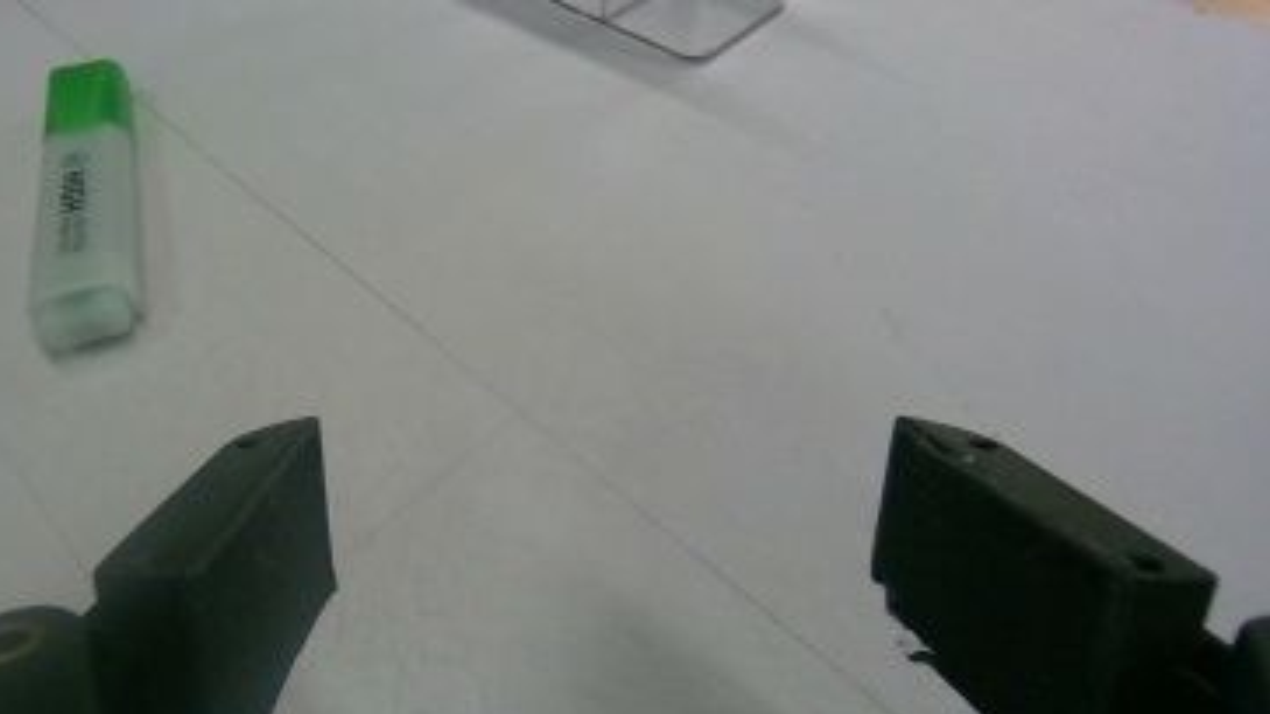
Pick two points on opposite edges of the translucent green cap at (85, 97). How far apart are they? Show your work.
Real span ≈ 2.3 cm
Endpoints: (49, 99), (126, 95)
Apparent span = √((126 − 49)² + (99 − 95)²) = 77 px
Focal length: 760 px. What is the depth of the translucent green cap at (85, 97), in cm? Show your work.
Depth = focal length × real span ÷ apparent span = 760 × 2.3 ÷ 77 = 22.7 cm
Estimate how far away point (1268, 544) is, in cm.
15.9
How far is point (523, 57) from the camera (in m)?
0.267
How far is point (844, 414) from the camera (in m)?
0.178
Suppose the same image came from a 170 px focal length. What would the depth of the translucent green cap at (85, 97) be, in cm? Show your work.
Depth = focal length × real span ÷ apparent span = 170 × 2.3 ÷ 77 = 5.1 cm
